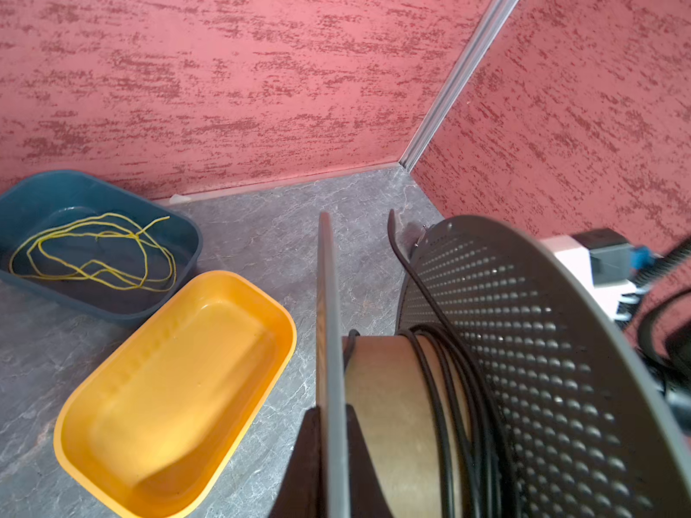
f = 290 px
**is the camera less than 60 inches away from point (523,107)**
Yes

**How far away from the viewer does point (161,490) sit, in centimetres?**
Roughly 30.4 centimetres

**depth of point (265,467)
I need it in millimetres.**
Roughly 357 millimetres

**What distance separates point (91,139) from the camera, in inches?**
Roughly 15.0 inches

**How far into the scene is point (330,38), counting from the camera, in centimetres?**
Roughly 46.2 centimetres

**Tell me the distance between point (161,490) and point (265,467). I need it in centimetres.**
Roughly 11.3 centimetres

